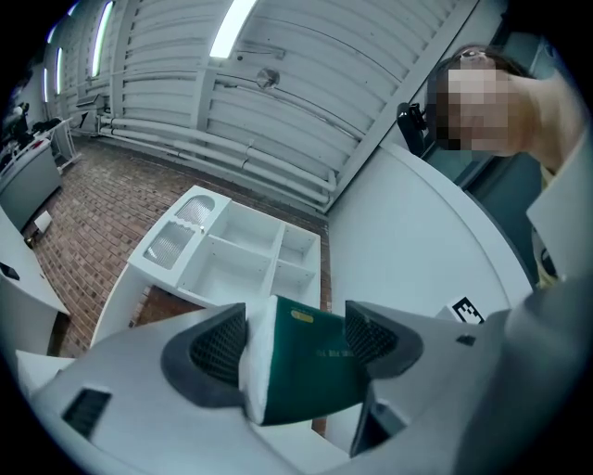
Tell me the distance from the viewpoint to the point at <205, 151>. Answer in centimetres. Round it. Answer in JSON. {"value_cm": 122}
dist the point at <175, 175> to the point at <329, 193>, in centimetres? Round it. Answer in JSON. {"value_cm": 183}
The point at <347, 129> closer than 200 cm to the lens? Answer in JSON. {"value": true}
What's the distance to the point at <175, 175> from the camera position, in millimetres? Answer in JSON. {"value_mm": 1215}
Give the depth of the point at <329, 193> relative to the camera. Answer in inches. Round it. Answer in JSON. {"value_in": 64}
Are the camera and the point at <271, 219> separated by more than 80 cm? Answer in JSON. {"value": true}
